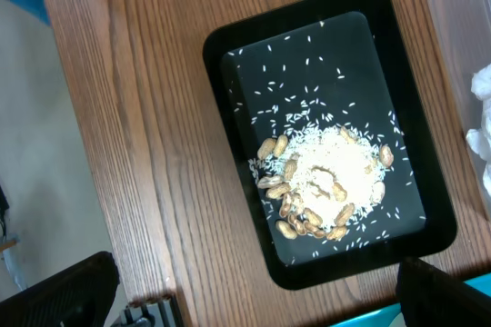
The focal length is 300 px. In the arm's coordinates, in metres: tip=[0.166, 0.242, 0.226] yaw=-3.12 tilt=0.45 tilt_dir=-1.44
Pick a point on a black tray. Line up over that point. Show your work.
Black tray: at (422, 236)
Where the gripper would land: (267, 192)
Offset right in the image ≈ 0.165 m
Offset up in the image ≈ -0.046 m
Image right, in the arm's axes = (cos(yaw), sin(yaw)) = (cos(-3.12), sin(-3.12)) = (-1.000, -0.022)
Image up, in the arm's axes = (-sin(yaw), cos(yaw)) = (0.022, -1.000)
Move = offset right × image right + offset up × image up = 0.165 × (-1.000, -0.022) + (-0.046) × (0.022, -1.000) = (-0.166, 0.042) m
Goal = tip + move = (0.166, 0.242) + (-0.166, 0.042) = (0.000, 0.284) m
Length of the move = √((-0.166)² + 0.042²) = 0.171 m
Lined up already (within 0.02 m)? 0.171 ≥ 0.02, so no
